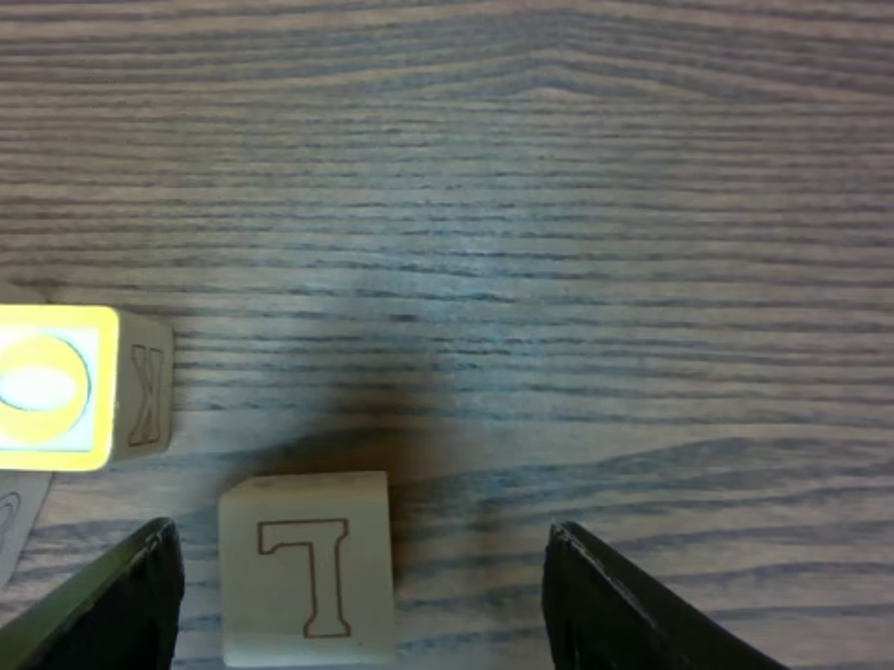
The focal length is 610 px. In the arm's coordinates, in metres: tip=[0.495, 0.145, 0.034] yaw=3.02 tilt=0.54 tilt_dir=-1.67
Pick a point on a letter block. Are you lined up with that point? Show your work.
Letter block: pixel (304, 523)
Spot straight below the gripper: (359, 538)
Gap right in the picture ≈ -0.009 m
Gap up in the picture ≈ 0.003 m
Picture right, in the arm's axes = (cos(yaw), sin(yaw)) = (cos(3.02), sin(3.02)) = (-0.993, 0.121)
Picture up, in the arm's axes = (-sin(yaw), cos(yaw)) = (-0.121, -0.993)
Move = gap right × picture right + gap up × picture up = -0.009 × (-0.993, 0.121) + 0.003 × (-0.121, -0.993) = (0.009, -0.004) m
New position = tip + move = (0.495, 0.145) + (0.009, -0.004) = (0.504, 0.141) m
Distance to move = √(0.009² + (-0.004)²) = 0.010 m
Lined up (within 0.02 m)? 0.010 < 0.02, so yes
